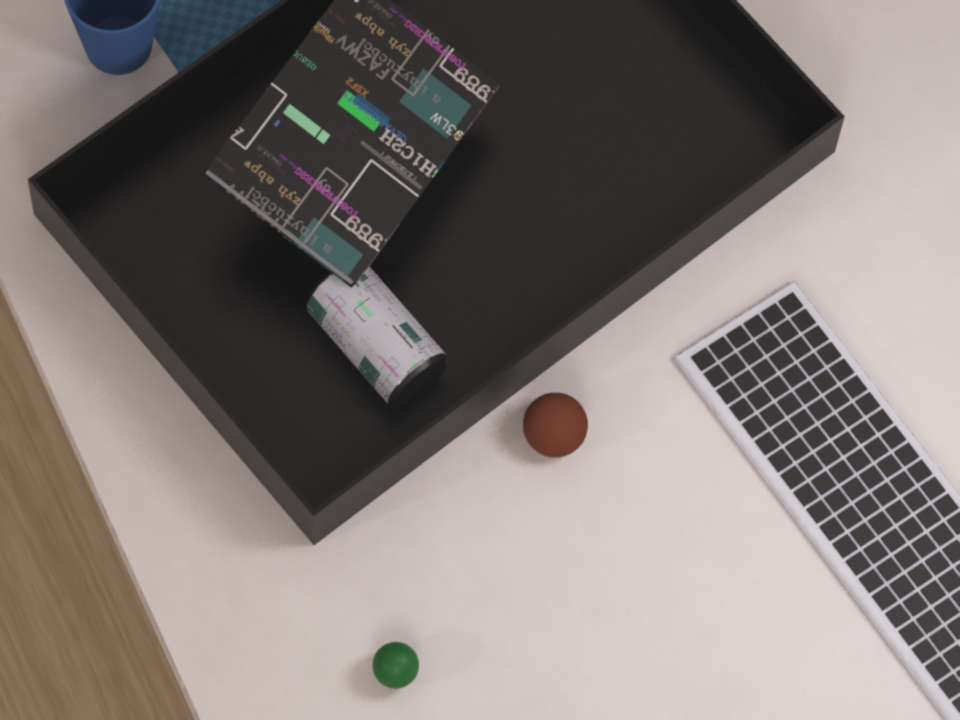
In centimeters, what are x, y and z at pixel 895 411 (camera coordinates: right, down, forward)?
(36.4, 4.5, 343.5)

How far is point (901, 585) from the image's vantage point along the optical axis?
337.0cm

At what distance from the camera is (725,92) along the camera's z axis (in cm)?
355.6

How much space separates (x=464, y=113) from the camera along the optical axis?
3.46 metres

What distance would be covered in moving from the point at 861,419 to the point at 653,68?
1.266ft

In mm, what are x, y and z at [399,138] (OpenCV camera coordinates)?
(-70, -194, 3437)

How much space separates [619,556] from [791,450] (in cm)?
17.7

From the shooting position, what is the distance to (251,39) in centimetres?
350.8

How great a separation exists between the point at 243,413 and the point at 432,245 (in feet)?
0.76

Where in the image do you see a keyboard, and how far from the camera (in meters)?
[844, 474], 3.407 meters

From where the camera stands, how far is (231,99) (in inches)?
139.27

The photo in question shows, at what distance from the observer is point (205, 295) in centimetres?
346.5

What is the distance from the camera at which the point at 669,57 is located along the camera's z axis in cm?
356.8

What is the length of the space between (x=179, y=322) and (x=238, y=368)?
6.8 cm

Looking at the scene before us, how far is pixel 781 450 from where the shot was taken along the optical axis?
341.3 cm
